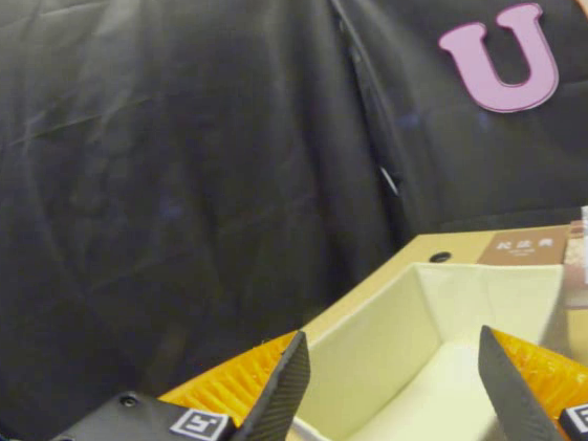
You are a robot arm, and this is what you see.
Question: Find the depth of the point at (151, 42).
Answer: about 74.3 centimeters

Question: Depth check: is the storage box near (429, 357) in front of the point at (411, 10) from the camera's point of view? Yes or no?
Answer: yes

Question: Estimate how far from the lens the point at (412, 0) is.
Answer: about 88.3 centimeters

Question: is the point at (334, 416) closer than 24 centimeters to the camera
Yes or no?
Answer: no

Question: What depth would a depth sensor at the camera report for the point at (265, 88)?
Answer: about 93.2 centimeters

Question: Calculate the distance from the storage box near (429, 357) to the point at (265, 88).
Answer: about 87.7 centimeters

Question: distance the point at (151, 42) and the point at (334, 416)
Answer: about 97.4 centimeters

